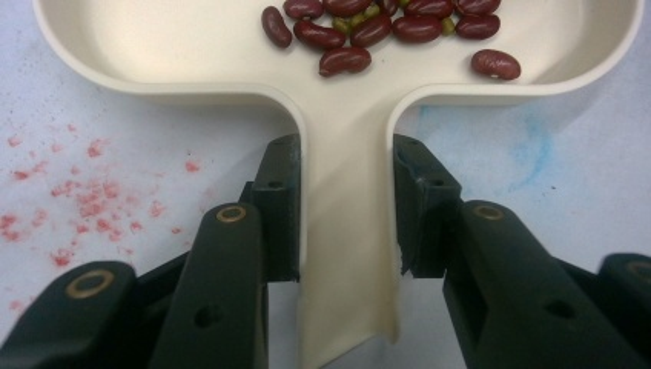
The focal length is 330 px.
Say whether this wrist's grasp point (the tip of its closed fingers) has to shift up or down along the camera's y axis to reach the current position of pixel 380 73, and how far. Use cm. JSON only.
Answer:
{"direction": "up", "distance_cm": 3.0}

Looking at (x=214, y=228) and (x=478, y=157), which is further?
(x=478, y=157)

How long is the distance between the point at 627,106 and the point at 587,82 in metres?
0.041

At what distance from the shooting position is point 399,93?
10.3cm

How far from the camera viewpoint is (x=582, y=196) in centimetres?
11.0

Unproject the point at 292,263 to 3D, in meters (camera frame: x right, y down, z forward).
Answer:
(-0.007, 0.017, 0.074)

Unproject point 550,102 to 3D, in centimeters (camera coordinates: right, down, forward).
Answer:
(7.6, -2.8, 11.2)

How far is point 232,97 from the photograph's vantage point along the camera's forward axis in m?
0.091

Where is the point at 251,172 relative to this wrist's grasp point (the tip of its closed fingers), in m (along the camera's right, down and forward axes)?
(-0.029, 0.001, 0.002)

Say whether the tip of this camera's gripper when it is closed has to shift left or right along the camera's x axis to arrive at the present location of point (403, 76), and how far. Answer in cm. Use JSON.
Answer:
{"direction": "right", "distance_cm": 1.9}

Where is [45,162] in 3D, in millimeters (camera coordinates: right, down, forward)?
(-92, -7, 109)

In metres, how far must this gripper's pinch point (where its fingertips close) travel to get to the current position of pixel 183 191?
0.052

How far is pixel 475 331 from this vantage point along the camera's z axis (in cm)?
6.1

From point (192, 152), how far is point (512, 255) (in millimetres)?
95

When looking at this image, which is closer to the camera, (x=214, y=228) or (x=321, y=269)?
(x=214, y=228)

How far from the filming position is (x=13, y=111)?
110mm

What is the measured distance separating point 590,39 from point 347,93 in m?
0.076

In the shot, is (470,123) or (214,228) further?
(470,123)

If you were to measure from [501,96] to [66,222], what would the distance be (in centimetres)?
13.8

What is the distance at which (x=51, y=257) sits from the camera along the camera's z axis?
0.350 feet

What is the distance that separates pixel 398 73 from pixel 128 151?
0.299ft

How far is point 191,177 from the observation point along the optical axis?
10.9 cm

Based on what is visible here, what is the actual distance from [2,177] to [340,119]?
0.367ft

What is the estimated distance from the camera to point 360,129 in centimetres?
10.2

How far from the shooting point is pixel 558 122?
0.112 meters
